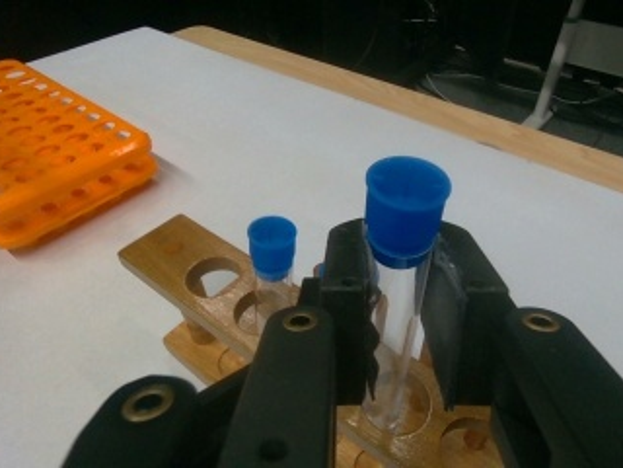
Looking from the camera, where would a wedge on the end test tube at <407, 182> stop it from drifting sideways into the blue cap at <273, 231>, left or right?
left
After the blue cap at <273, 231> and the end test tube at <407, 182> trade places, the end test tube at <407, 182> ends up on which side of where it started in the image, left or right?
left
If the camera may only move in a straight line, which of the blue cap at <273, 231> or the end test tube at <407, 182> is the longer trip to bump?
the blue cap
